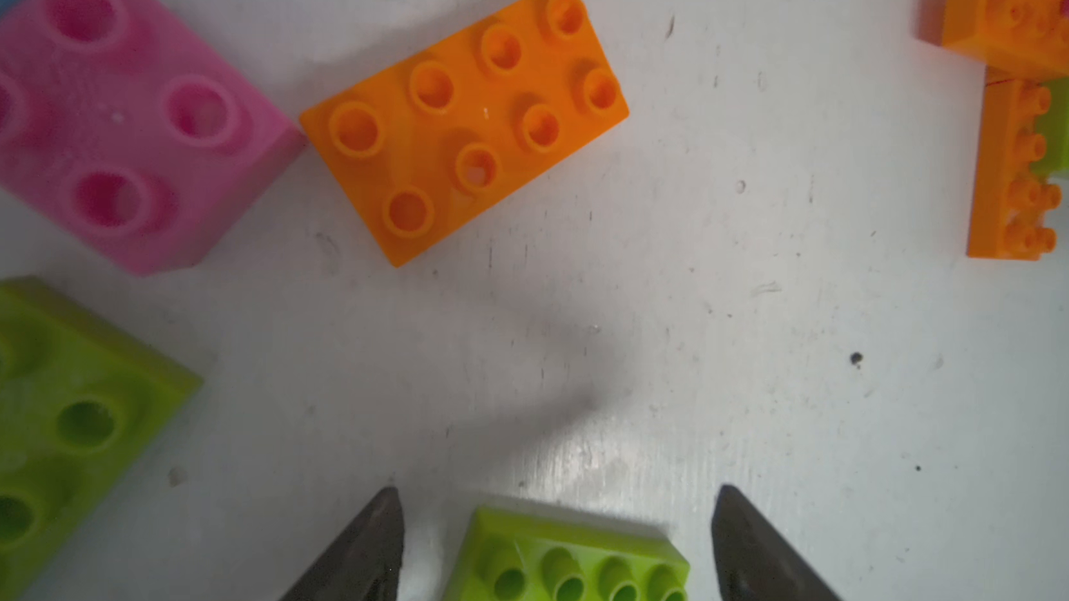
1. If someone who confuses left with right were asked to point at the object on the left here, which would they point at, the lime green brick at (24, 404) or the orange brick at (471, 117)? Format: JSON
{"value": "the orange brick"}
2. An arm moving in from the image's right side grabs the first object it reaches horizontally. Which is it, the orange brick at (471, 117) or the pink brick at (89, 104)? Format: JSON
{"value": "the orange brick"}
